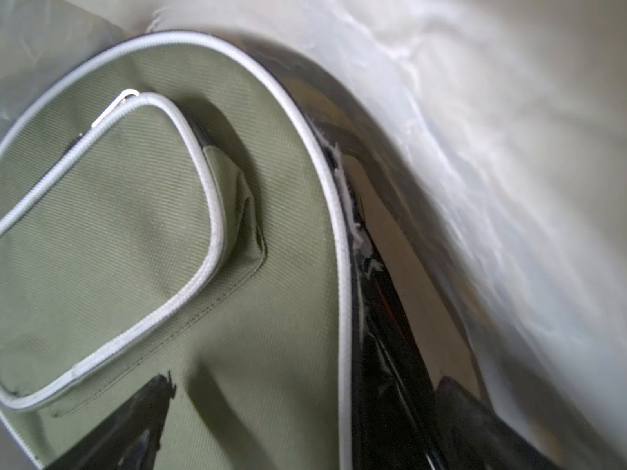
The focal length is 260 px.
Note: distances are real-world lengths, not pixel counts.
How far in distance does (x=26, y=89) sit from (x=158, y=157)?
9.8 centimetres

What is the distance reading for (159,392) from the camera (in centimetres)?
8.5

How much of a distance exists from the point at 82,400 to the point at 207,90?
13.8cm

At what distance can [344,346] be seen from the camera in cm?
8.4

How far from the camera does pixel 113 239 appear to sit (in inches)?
4.02

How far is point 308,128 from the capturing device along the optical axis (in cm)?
8.8

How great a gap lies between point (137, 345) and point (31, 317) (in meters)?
0.058

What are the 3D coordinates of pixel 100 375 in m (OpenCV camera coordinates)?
(-0.091, 0.056, 0.107)

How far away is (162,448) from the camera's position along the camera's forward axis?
9.8 centimetres

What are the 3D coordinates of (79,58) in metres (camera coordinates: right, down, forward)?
(-0.121, -0.085, 0.130)

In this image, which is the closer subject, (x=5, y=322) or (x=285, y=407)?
(x=285, y=407)

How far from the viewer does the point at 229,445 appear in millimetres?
93

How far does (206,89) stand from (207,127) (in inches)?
0.55

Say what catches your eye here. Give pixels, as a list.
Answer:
- glossy black cover (380, 325)

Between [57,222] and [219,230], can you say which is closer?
[219,230]

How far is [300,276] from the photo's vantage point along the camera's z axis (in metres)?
0.091

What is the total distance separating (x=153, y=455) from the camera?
0.269ft
